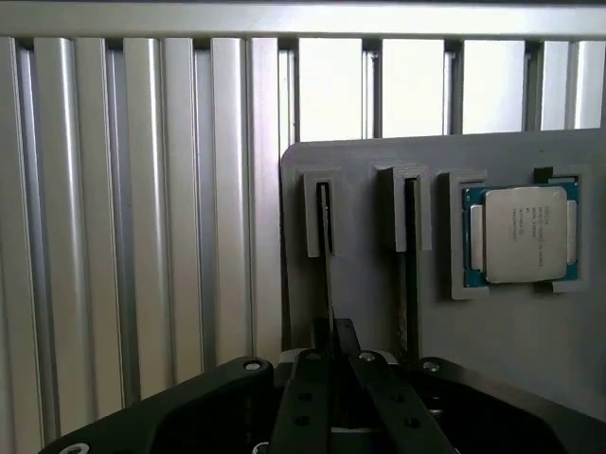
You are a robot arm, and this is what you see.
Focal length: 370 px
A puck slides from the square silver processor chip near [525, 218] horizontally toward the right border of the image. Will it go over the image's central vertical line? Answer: no
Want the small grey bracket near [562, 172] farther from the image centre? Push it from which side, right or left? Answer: left
